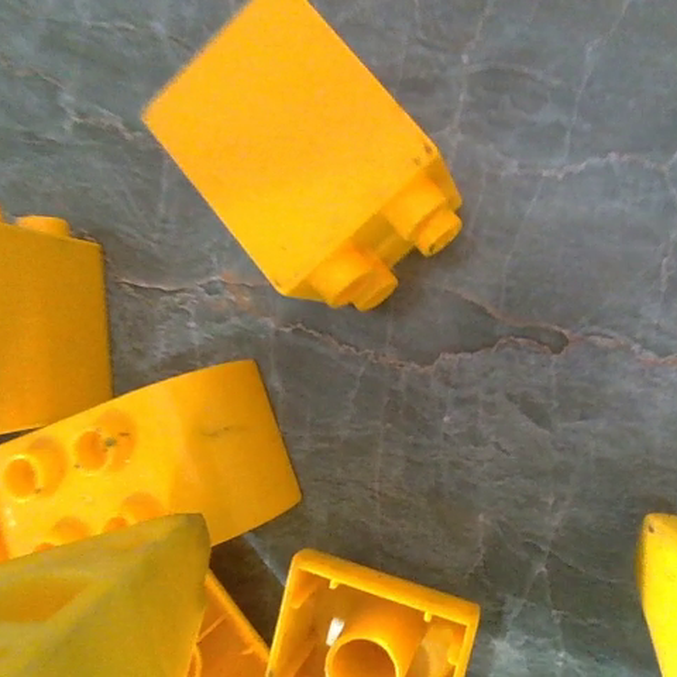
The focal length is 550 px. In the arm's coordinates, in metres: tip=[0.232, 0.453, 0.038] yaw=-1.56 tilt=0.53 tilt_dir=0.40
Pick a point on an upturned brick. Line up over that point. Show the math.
Upturned brick: pixel (374, 621)
Going straight down, the gripper lands at: (441, 513)
Gap right in the picture ≈ -0.011 m
Gap up in the picture ≈ -0.018 m
Picture right, in the arm's axes = (cos(yaw), sin(yaw)) = (cos(-1.56), sin(-1.56)) = (0.011, -1.000)
Picture up, in the arm's axes = (-sin(yaw), cos(yaw)) = (1.000, 0.011)
Move = gap right × picture right + gap up × picture up = -0.011 × (0.011, -1.000) + (-0.018) × (1.000, 0.011) = (-0.018, 0.011) m
Target = tip + move = (0.232, 0.453) + (-0.018, 0.011) = (0.214, 0.464) m
Length of the move = √((-0.018)² + 0.011²) = 0.021 m
Lined up already (within 0.02 m)? 0.021 ≥ 0.02, so no
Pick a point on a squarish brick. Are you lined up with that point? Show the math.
Squarish brick: pixel (28, 332)
Going straight down, the gripper lands at: (441, 513)
Gap right in the picture ≈ -0.074 m
Gap up in the picture ≈ 0.036 m
Picture right, in the arm's axes = (cos(yaw), sin(yaw)) = (cos(-1.56), sin(-1.56)) = (0.011, -1.000)
Picture up, in the arm's axes = (-sin(yaw), cos(yaw)) = (1.000, 0.011)
Move = gap right × picture right + gap up × picture up = -0.074 × (0.011, -1.000) + 0.036 × (1.000, 0.011) = (0.035, 0.074) m
Target = tip + move = (0.232, 0.453) + (0.035, 0.074) = (0.267, 0.527) m
Length of the move = √(0.035² + 0.074²) = 0.082 m
Lined up (within 0.02 m)? 0.082 ≥ 0.02, so no
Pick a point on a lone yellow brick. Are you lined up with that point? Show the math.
Lone yellow brick: pixel (296, 155)
Going straight down, the gripper lands at: (441, 513)
Gap right in the picture ≈ -0.015 m
Gap up in the picture ≈ 0.061 m
Picture right, in the arm's axes = (cos(yaw), sin(yaw)) = (cos(-1.56), sin(-1.56)) = (0.011, -1.000)
Picture up, in the arm's axes = (-sin(yaw), cos(yaw)) = (1.000, 0.011)
Move = gap right × picture right + gap up × picture up = -0.015 × (0.011, -1.000) + 0.061 × (1.000, 0.011) = (0.061, 0.016) m
Target = tip + move = (0.232, 0.453) + (0.061, 0.016) = (0.293, 0.469) m
Length of the move = √(0.061² + 0.016²) = 0.063 m
Lined up (within 0.02 m)? 0.063 ≥ 0.02, so no
